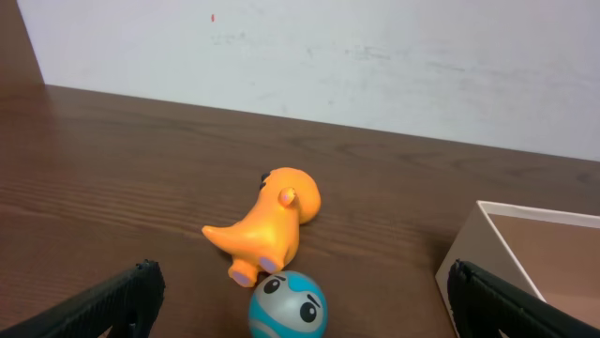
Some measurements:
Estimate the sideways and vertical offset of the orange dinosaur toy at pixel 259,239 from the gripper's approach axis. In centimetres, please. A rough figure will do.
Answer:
4 cm to the left; 9 cm down
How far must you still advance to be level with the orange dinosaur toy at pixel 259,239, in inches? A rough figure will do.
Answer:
5 in
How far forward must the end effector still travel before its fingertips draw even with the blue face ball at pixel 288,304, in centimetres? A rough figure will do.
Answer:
7 cm
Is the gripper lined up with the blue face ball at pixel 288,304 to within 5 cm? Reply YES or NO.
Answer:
NO
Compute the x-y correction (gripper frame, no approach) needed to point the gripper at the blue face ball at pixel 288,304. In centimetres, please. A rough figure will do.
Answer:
1 cm to the left; 10 cm down
